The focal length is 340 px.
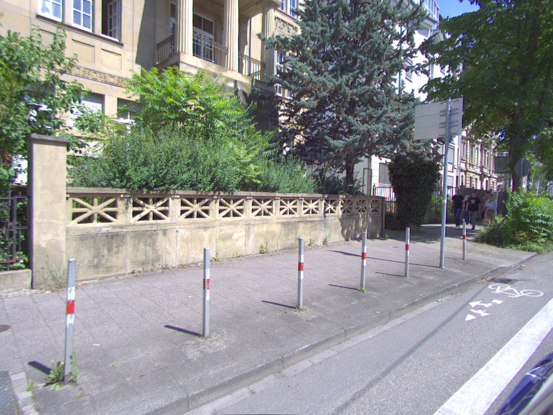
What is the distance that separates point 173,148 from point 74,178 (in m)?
1.98

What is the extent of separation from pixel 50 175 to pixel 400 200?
13.1 m

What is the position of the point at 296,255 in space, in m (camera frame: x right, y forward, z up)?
(0.44, 7.80, -1.05)

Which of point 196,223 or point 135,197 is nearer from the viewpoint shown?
point 135,197

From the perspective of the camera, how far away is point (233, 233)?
7280 millimetres

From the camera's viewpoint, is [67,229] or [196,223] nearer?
[67,229]

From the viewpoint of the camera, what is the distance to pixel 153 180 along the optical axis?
6095 mm

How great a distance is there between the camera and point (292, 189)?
939 cm

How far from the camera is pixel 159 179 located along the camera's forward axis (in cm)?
597

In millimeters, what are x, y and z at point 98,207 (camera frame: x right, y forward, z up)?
(-2795, 5278, 3)

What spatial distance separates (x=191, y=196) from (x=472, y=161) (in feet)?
145

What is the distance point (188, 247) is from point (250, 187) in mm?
2547

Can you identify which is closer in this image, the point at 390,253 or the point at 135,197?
the point at 135,197

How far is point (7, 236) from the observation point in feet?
15.2

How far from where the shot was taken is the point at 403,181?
14.3 m

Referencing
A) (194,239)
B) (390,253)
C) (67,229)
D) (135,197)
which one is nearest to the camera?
(67,229)

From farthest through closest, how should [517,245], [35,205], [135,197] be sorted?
[517,245], [135,197], [35,205]

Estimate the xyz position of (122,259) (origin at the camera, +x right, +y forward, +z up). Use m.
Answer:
(-2.52, 5.53, -0.82)

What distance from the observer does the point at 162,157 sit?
241 inches

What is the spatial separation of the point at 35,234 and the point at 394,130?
30.2ft

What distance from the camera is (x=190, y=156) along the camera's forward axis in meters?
7.14

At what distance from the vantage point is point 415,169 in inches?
547

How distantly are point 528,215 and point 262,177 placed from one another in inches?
365
